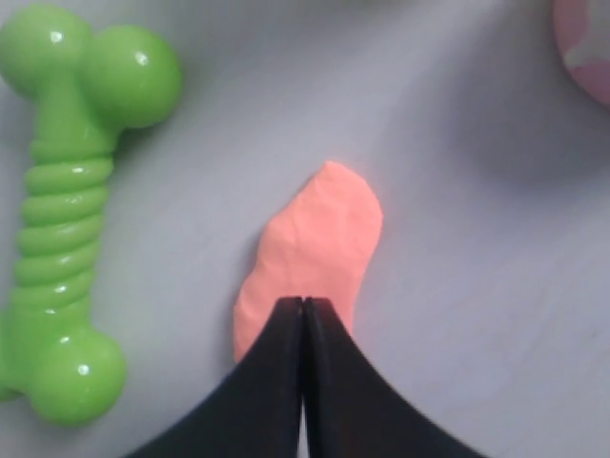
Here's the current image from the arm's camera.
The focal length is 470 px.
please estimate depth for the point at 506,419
Around 157 mm.

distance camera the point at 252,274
Somewhere near 160 mm.

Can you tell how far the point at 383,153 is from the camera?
157 mm.

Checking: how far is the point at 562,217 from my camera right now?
The depth is 150 mm.

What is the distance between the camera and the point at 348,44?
Close to 156 mm.

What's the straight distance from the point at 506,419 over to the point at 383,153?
I get 97 mm.

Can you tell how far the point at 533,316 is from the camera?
I'd estimate 153 mm.

